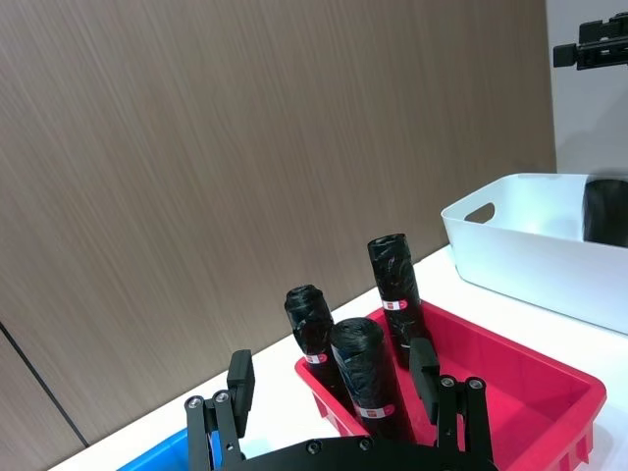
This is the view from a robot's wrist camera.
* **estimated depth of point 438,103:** 27 inches.
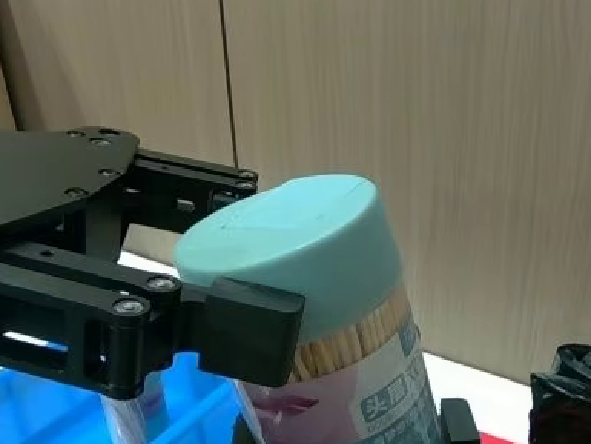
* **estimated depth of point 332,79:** 22 inches.
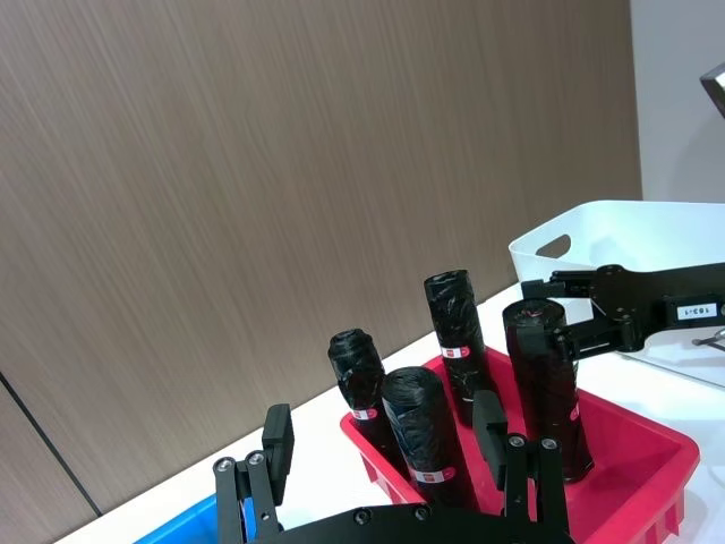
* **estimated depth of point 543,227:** 25 inches.
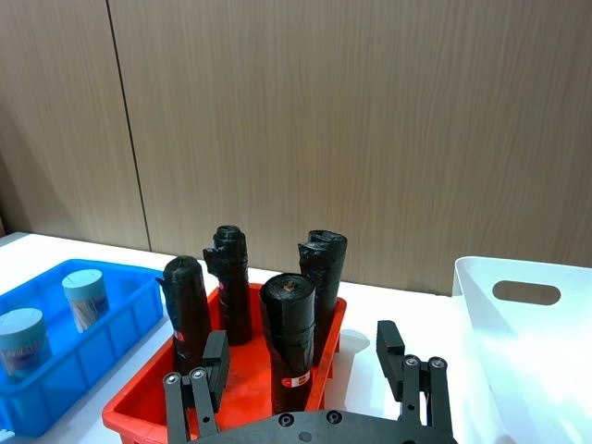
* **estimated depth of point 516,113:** 19 inches.
